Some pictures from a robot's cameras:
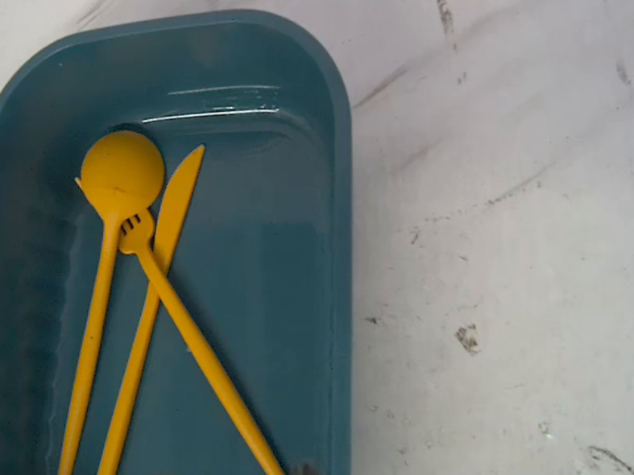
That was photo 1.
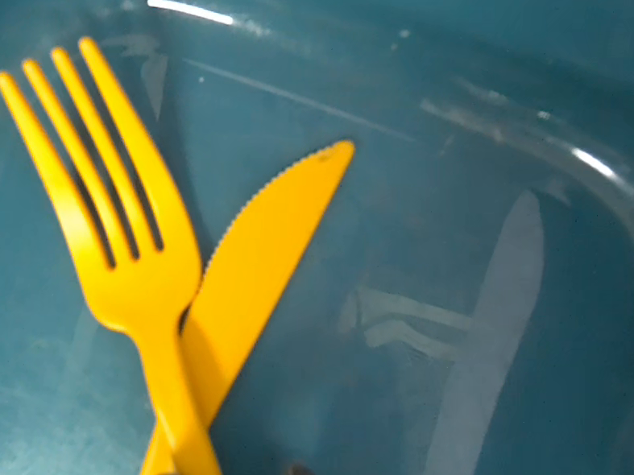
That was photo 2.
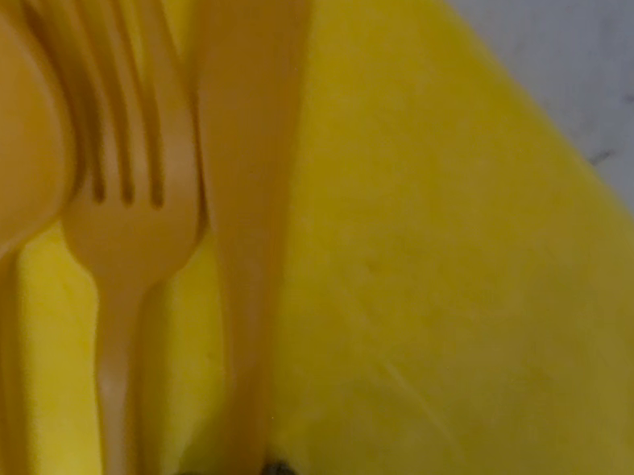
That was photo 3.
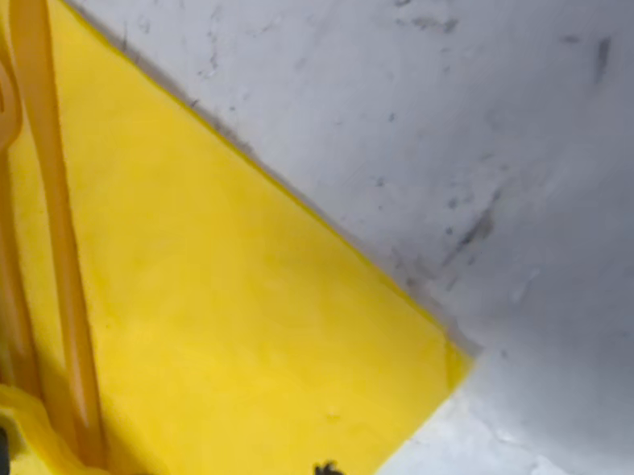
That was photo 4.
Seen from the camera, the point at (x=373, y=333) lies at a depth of 135 mm.
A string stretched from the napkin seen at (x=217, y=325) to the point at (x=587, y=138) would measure 97 mm.
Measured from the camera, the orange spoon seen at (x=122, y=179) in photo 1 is 252 mm away.
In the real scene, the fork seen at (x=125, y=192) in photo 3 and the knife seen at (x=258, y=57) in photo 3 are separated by 27 mm, point to point.
